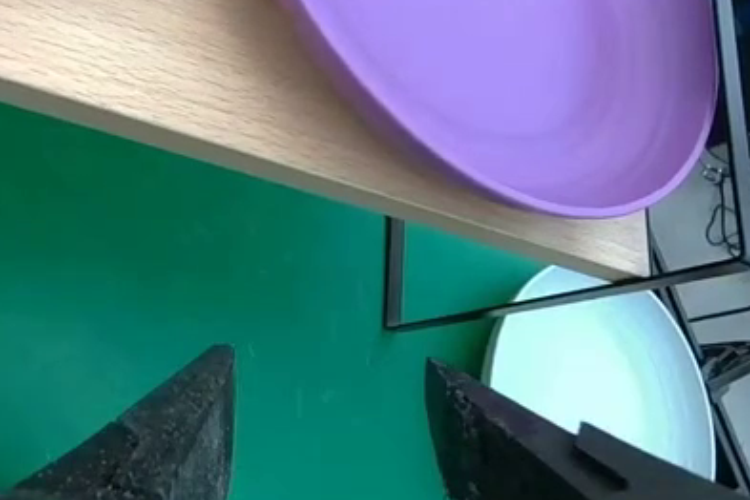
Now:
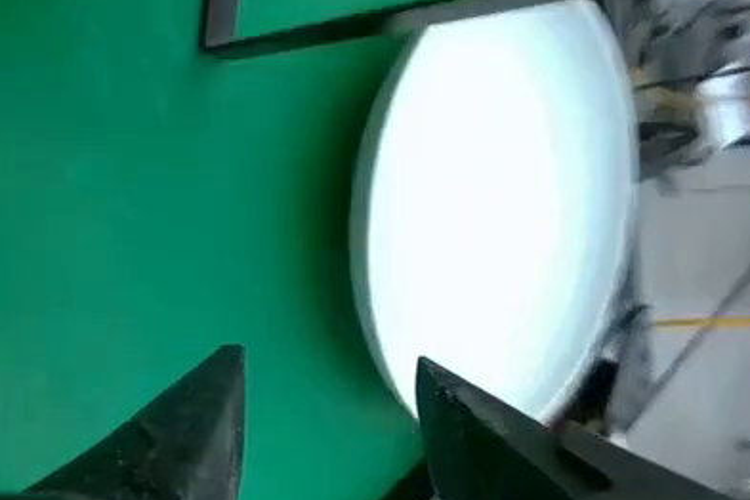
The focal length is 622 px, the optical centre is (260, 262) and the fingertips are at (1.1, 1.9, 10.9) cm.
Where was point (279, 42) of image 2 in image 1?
[429, 323]
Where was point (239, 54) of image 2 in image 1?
[407, 329]
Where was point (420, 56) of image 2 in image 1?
[513, 320]
